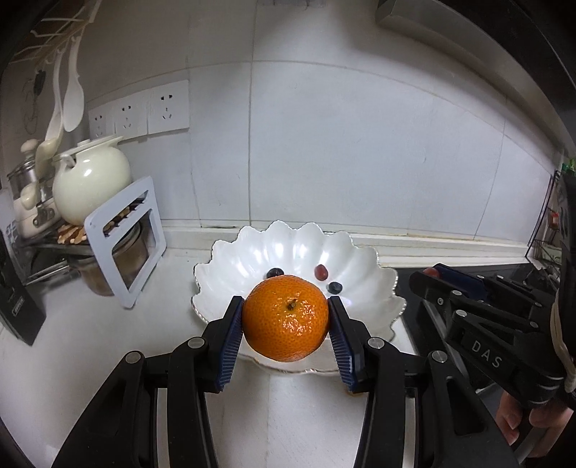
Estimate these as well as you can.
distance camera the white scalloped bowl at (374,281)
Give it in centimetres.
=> 33 centimetres
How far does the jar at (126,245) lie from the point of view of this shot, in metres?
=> 0.29 metres
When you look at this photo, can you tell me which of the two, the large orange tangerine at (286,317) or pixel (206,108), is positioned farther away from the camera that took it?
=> pixel (206,108)
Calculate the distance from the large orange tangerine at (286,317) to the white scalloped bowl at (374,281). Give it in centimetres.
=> 27 centimetres
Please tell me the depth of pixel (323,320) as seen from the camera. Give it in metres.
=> 0.10 metres
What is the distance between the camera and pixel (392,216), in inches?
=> 17 inches
